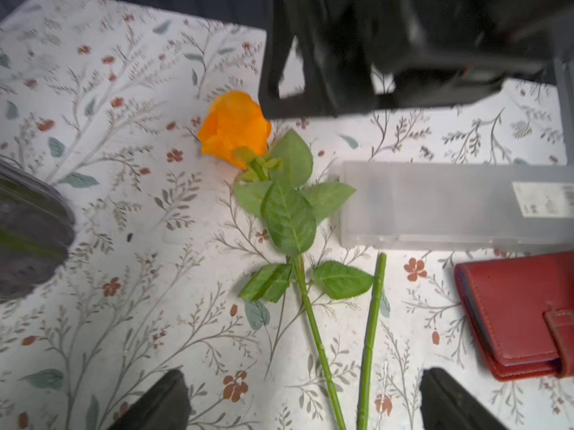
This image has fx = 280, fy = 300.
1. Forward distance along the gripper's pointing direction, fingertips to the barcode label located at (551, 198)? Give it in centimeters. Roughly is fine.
15 cm
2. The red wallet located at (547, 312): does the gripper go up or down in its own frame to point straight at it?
down
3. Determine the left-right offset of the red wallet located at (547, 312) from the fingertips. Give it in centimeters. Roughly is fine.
right 17 cm
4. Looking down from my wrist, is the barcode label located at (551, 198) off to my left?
no
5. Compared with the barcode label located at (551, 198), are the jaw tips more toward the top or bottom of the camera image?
bottom
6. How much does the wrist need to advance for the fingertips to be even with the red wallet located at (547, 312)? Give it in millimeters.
83 mm
